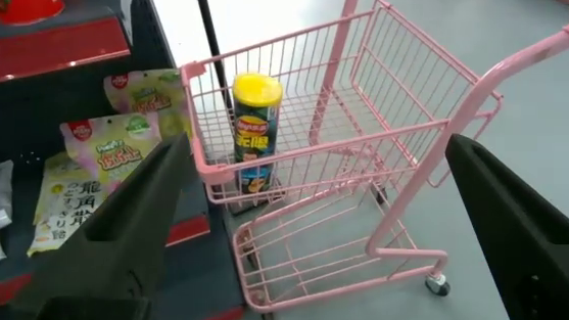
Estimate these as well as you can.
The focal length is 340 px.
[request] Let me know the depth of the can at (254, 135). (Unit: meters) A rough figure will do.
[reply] roughly 0.49 m
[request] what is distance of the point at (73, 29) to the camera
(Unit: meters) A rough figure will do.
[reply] roughly 0.36 m
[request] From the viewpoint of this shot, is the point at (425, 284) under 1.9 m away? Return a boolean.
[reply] true
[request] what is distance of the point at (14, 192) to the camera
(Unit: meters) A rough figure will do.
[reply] roughly 0.74 m
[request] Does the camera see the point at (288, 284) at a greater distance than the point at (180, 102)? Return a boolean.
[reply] true
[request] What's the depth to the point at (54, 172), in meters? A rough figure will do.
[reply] roughly 0.74 m
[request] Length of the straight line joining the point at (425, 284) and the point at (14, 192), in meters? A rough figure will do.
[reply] roughly 1.16 m
